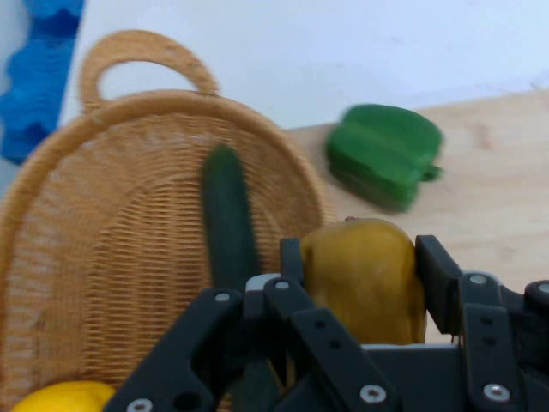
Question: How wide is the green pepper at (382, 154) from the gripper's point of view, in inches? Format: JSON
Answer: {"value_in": 3.3}

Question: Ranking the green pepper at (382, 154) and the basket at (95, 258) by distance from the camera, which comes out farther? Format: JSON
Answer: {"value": "basket"}

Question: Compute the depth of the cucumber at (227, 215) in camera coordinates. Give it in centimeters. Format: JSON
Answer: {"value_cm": 39.7}

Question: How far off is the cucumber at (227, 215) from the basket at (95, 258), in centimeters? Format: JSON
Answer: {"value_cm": 13.4}

